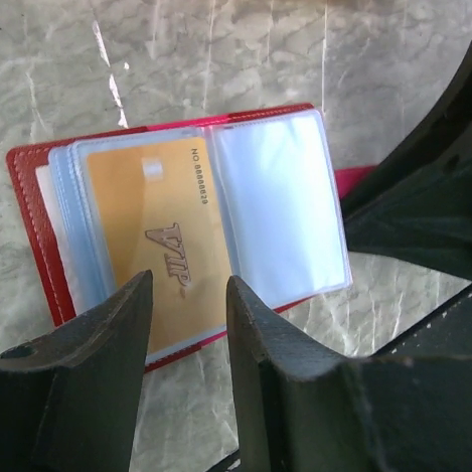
How far forward, along the gripper's axis, is the red cover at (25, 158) from the tips of the jaws?
about 0.036 meters
Find the left/right offset of the red cover relative to the tips of the gripper.
left: 0.063 meters
